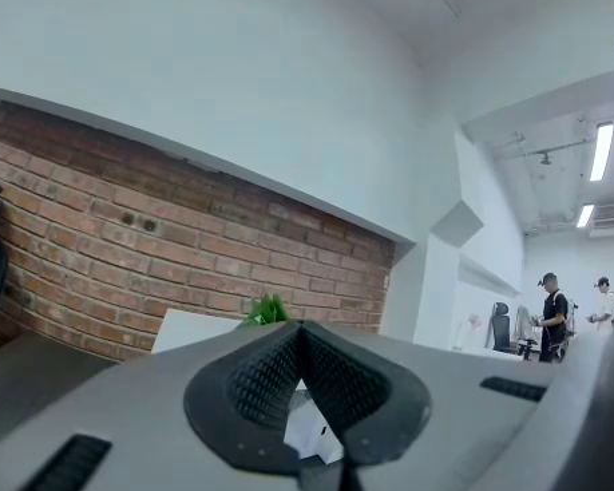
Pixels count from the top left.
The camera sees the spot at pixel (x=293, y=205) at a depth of 0.738 m.
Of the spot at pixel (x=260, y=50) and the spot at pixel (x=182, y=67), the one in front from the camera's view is the spot at pixel (x=182, y=67).
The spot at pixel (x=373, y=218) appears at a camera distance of 0.763 m.
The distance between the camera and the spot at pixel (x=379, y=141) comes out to 0.807 m.
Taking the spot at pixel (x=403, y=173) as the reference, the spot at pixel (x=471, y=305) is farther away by 0.850 m.
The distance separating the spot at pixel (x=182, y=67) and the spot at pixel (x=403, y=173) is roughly 0.985 m.
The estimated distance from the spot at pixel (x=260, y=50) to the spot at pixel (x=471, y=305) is 2.590 m.
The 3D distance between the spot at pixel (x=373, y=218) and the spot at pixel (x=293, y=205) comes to 0.317 m.
